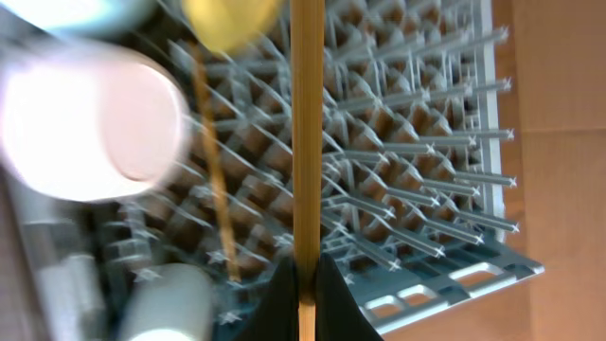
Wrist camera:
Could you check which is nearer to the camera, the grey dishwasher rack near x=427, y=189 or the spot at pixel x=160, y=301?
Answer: The spot at pixel x=160, y=301
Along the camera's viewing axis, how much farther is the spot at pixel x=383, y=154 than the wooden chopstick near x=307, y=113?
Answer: Approx. 28.8 cm
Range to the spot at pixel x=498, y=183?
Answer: Approx. 35.0 cm
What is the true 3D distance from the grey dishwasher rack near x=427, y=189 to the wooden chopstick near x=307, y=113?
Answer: Approx. 35.3 cm
